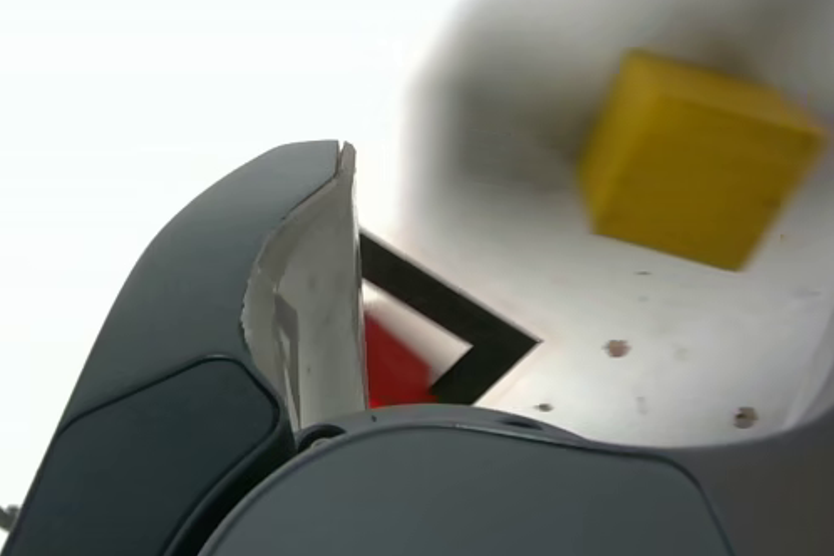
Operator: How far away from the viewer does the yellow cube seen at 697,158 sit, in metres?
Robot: 0.156 meters
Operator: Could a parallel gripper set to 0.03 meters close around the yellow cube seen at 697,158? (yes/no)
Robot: No
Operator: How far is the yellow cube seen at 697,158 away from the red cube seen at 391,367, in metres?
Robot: 0.125 meters
